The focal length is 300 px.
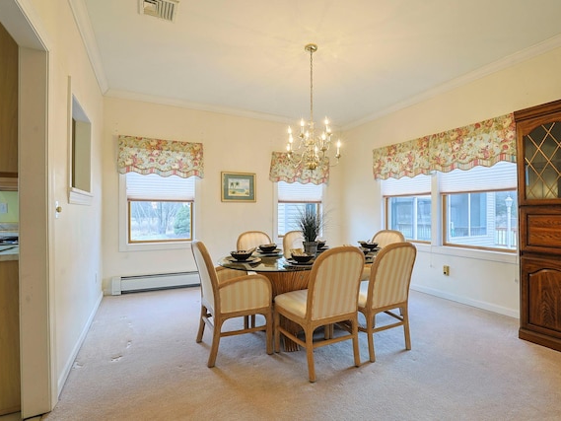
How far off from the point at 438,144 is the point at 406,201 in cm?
102

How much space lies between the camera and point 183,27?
2.66 meters

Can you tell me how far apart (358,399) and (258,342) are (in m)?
1.06

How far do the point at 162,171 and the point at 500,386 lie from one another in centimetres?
428

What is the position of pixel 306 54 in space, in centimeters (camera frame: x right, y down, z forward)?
(26, -160, 310)

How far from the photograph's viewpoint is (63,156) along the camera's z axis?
217 centimetres

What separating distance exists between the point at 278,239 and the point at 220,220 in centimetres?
106

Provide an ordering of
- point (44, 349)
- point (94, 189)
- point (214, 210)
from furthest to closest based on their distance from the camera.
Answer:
point (214, 210)
point (94, 189)
point (44, 349)

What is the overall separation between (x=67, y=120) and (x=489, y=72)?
4138mm

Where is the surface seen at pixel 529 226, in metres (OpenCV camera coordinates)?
(2.20, 0.14, 2.63)

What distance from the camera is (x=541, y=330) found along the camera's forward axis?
255 centimetres

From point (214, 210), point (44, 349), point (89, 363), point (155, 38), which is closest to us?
point (44, 349)

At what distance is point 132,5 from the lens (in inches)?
94.7

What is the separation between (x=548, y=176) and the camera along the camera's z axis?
2550 millimetres

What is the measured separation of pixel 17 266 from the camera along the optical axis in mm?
1764

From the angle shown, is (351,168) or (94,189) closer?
(94,189)

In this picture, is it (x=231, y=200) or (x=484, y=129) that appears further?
(x=231, y=200)

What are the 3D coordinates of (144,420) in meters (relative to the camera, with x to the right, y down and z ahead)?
(-0.75, 1.16, 1.68)

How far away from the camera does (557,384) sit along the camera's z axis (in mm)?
1977

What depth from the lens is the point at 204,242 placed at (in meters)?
4.65

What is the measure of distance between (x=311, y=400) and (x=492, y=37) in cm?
341

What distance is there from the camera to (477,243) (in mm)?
3648

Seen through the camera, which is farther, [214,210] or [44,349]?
[214,210]
